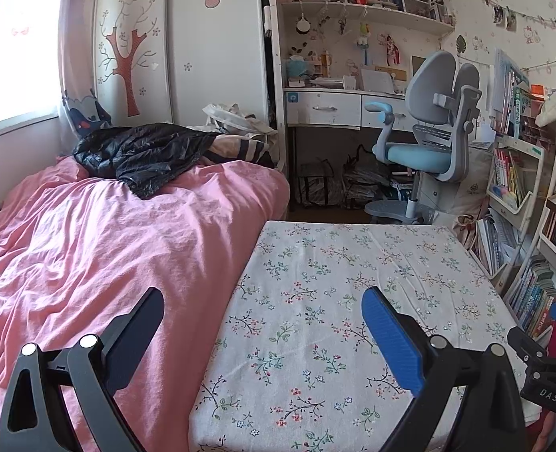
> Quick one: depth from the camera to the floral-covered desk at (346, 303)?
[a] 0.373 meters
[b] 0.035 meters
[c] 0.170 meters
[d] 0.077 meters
[a] 0.373 meters
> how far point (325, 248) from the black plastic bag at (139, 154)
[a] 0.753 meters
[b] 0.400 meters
[a] 0.753 meters
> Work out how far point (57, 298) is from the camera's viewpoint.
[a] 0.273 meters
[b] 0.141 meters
[a] 0.273 meters
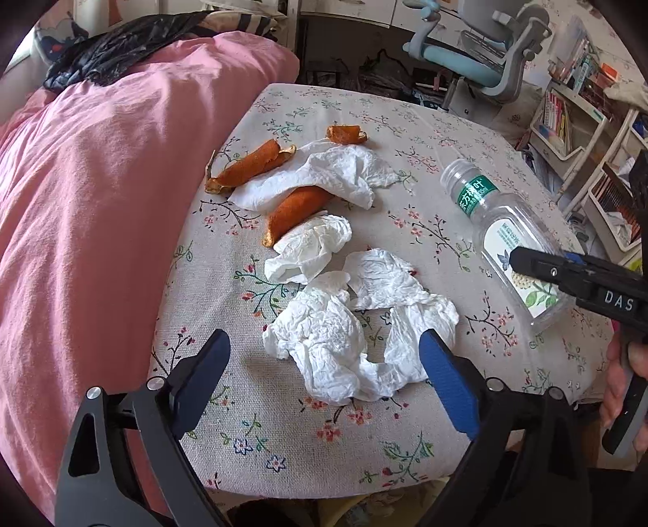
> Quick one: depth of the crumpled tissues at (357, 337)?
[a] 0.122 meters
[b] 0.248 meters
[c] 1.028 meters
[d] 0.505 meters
[a] 0.122 meters
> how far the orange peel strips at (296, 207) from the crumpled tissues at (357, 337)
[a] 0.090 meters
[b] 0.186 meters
[a] 0.090 meters
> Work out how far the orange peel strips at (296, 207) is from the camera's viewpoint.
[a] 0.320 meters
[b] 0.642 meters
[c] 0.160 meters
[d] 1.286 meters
[c] 0.160 meters
